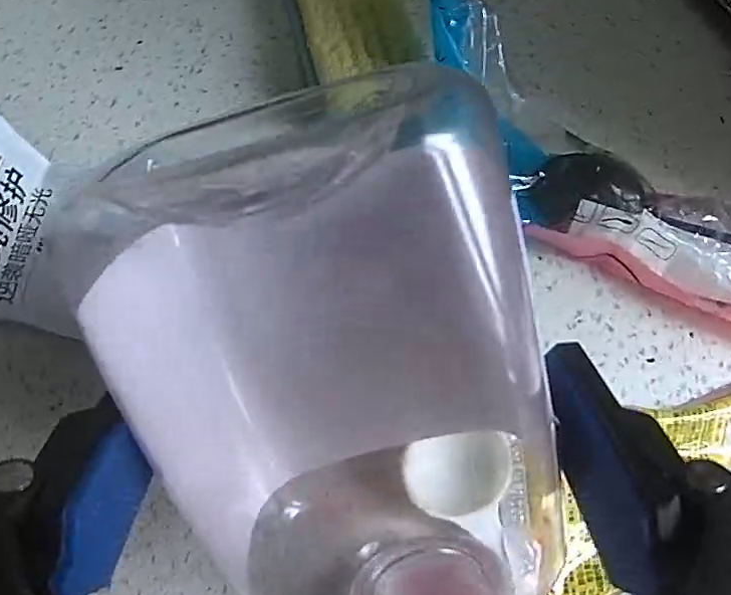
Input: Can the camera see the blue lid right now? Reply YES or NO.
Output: NO
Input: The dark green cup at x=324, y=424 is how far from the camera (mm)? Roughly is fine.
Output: can't see any dark green cup
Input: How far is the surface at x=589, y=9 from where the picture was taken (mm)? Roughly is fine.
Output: 227 mm
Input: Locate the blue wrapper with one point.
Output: x=467, y=49
